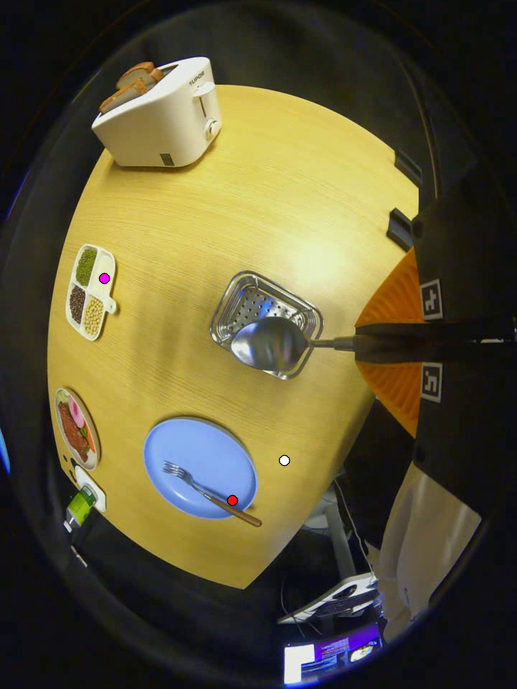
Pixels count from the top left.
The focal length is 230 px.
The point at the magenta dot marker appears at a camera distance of 29.7cm.
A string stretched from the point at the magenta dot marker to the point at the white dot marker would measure 44.7cm.
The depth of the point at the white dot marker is 33.6cm.
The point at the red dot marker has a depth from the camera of 33.9cm.
